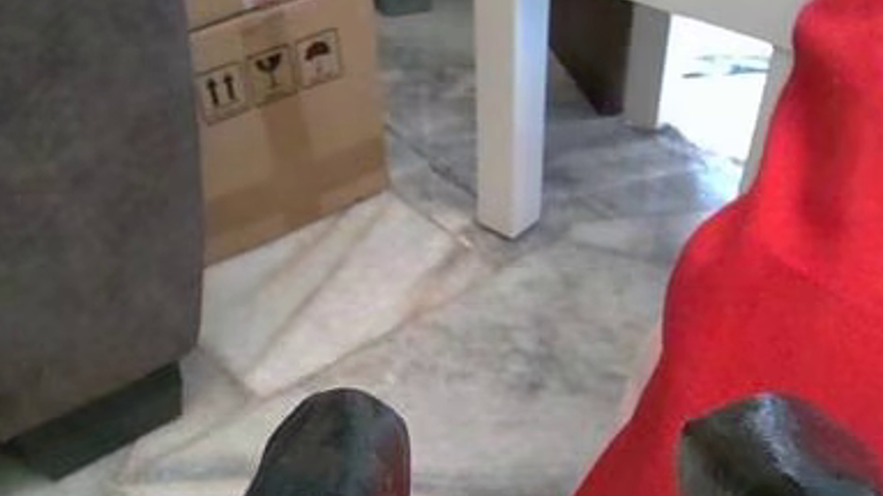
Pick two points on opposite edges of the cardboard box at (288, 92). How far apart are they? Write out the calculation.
True span ≈ 22.1 cm
Endpoints: (281, 4), (299, 227)
Span in pixels = √((299 - 281)² + (227 - 4)²) = 224 px
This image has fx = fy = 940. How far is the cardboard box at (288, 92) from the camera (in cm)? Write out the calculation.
Distance from the camera = focal length × true span / span in pixels = 940 × 22.1 / 224 = 92.7 cm
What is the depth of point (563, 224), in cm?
98.2
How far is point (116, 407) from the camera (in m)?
0.738
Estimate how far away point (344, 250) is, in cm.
95.4
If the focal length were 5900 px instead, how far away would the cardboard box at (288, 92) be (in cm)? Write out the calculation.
Distance from the camera = focal length × true span / span in pixels = 5900 × 22.1 / 224 = 582.1 cm
